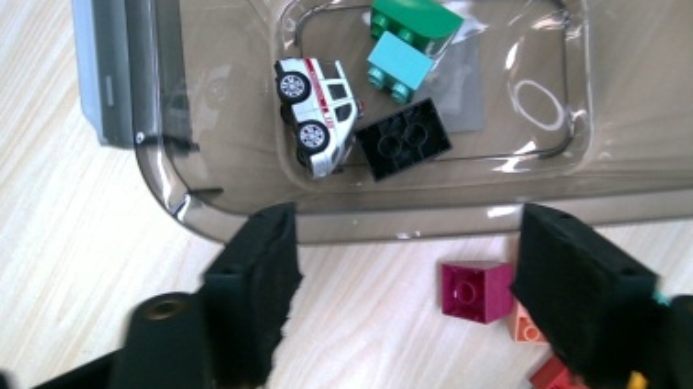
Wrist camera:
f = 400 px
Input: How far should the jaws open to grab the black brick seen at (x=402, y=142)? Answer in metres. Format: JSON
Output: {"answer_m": 0.03}
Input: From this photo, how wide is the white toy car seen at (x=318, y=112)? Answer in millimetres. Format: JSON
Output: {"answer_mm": 38}
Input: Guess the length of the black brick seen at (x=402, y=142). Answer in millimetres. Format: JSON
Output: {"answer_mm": 47}
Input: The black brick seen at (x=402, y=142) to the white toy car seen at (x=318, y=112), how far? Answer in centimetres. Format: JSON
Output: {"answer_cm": 5}
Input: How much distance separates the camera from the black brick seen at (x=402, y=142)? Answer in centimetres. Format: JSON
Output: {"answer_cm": 23}
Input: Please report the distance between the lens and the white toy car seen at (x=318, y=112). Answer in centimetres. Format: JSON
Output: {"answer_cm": 21}
